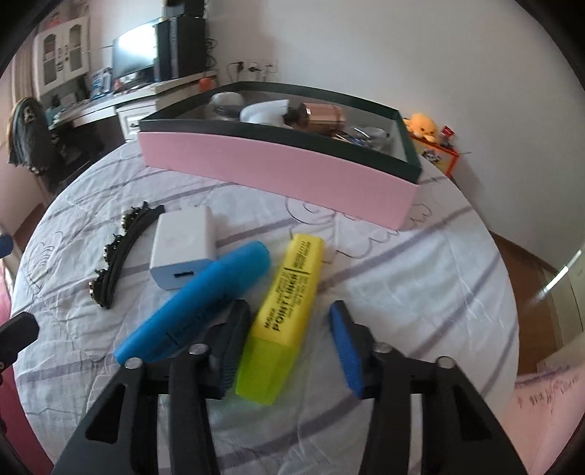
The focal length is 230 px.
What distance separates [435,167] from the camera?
0.269 metres

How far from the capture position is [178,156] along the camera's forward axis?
191 mm

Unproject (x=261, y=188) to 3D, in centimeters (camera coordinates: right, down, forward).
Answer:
(-2.3, -5.4, 18.9)

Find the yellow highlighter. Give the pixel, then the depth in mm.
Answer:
(283,311), 105 mm

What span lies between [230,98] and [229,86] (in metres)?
0.078

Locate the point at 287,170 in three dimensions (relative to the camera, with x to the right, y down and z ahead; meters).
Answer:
(-0.001, -0.062, 0.168)

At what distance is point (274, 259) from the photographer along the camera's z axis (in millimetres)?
143

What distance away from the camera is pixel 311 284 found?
0.117 m

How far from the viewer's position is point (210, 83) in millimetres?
842

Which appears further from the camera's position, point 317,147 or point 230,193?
point 230,193

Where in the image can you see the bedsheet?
[402,292]

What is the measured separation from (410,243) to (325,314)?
0.096 metres

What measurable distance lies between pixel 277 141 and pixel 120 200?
16.0cm

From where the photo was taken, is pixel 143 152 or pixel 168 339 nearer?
pixel 168 339

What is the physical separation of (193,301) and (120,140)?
2.015 metres

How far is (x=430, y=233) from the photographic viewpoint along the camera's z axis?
0.171 meters

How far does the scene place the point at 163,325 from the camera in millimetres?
90

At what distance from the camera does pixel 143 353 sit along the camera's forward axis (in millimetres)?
83
